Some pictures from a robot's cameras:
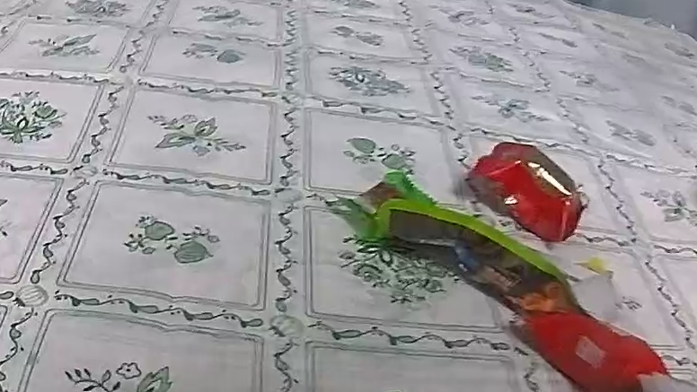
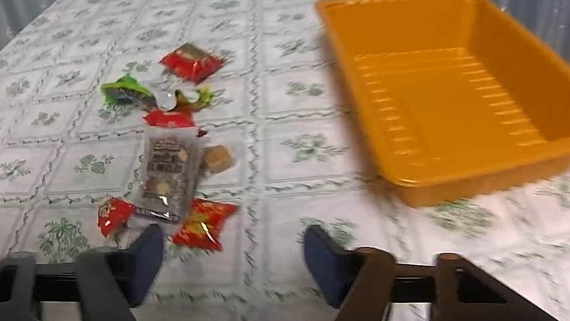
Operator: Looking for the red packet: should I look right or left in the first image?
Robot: Right.
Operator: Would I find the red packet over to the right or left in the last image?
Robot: Left.
